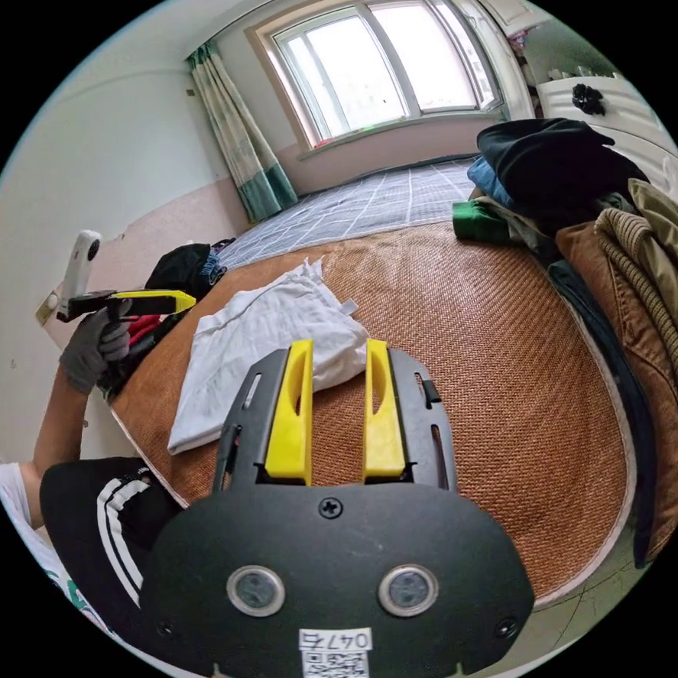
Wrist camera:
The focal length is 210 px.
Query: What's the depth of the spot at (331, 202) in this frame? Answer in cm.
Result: 138.1
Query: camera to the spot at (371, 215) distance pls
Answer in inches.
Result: 33.4
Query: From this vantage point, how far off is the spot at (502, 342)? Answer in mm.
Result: 240
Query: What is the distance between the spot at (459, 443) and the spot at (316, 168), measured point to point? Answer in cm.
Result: 273.4
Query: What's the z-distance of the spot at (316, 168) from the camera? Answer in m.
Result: 1.985
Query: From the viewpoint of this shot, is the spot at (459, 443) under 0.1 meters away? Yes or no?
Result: No.
